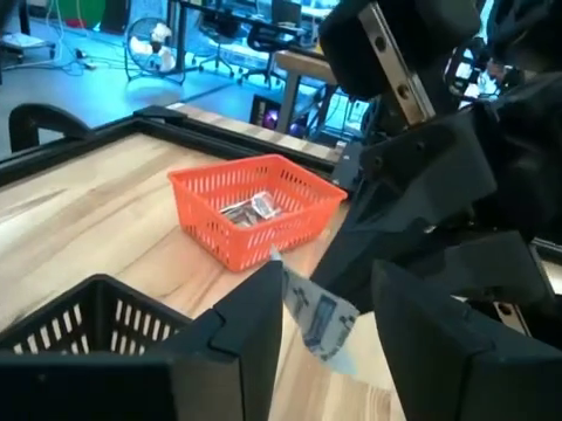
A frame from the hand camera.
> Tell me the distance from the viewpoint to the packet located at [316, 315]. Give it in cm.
12.2 cm
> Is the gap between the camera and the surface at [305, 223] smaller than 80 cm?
yes
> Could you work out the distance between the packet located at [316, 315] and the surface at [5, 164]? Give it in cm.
42.5 cm
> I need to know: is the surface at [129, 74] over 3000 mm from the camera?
yes
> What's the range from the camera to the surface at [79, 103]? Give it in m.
3.077 m
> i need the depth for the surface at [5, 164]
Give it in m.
0.408 m
